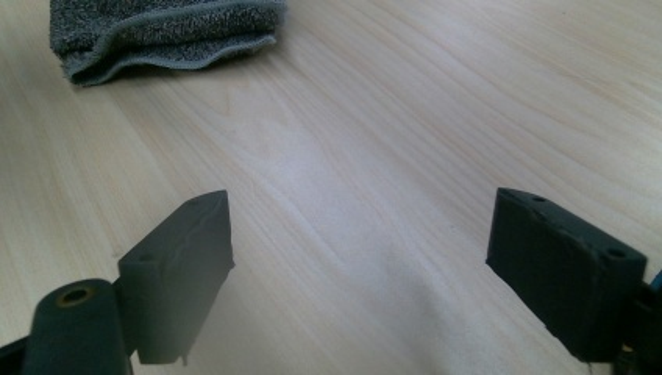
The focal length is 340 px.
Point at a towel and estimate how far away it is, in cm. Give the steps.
Location: (155, 32)
Endpoints: (50, 42), (274, 42)
Size in the image = 274 - 50 = 224 px
Physical size ≈ 14.0 cm
Distance from the camera = focal length · physical size / size in the image = 340 · 14.0 / 224 = 21.2 cm
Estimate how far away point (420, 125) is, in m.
0.188
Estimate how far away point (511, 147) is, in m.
0.178
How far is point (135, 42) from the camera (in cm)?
21.1
